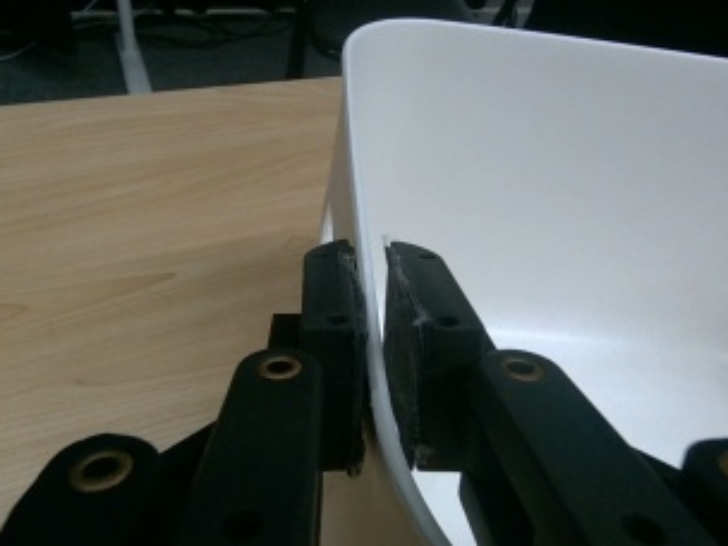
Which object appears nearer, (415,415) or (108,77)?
(415,415)

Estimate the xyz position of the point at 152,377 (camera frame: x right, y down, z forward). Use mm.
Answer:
(-95, 47, 226)

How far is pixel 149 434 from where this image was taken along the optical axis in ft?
0.68

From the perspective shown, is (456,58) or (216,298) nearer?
(456,58)

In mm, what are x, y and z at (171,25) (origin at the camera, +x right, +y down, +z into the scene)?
(-712, -916, 1855)

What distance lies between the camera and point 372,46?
0.623ft

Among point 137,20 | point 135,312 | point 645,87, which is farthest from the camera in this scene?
point 137,20

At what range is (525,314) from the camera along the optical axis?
27.0 cm

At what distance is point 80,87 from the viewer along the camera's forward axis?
4.822 feet

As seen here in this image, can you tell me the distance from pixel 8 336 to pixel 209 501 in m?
0.23

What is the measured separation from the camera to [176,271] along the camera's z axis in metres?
0.27

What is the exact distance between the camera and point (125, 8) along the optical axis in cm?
151.2

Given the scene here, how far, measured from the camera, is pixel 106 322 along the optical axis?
24.2cm

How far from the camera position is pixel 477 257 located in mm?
252

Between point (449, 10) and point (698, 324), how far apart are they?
103.3 centimetres

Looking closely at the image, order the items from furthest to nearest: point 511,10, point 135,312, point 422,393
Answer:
point 511,10 → point 135,312 → point 422,393

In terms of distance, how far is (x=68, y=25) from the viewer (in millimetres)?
1292

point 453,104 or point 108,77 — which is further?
point 108,77

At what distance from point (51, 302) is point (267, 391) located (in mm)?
225

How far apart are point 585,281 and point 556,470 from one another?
22.7 centimetres

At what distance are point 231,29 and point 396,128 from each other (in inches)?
77.93

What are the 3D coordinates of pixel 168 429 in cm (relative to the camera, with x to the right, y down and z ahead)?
(-8.2, 6.6, 21.1)

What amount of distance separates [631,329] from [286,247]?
189 mm
